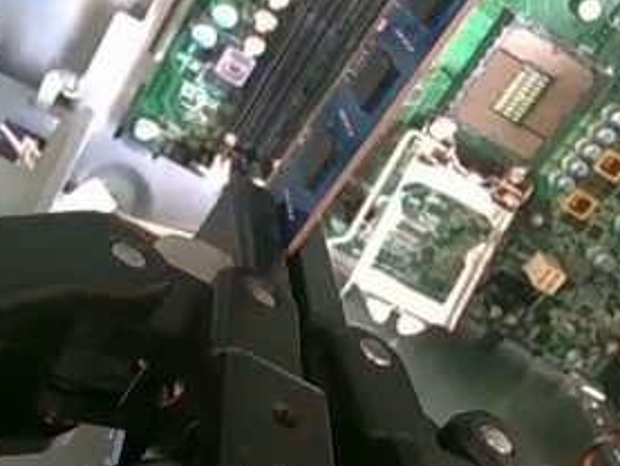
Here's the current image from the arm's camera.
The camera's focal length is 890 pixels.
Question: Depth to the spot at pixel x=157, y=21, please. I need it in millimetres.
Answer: 315 millimetres.

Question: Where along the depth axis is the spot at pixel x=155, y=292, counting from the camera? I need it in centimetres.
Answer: Around 10.7 centimetres.

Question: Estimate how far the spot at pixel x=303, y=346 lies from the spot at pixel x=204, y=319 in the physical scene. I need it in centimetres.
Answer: Around 1.9 centimetres.

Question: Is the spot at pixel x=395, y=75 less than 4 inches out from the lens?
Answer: no

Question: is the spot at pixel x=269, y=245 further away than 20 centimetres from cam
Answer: no

